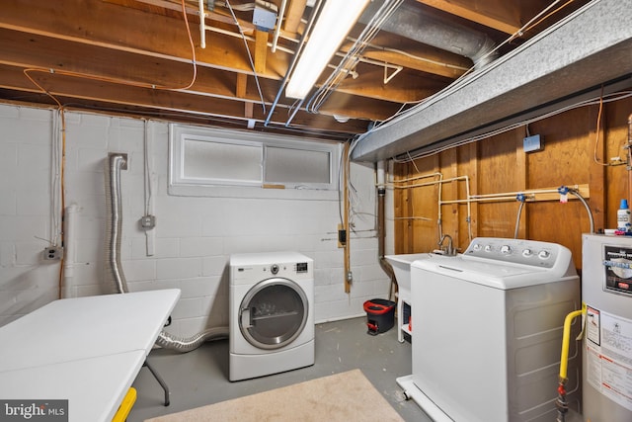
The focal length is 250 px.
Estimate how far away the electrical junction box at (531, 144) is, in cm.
186.9
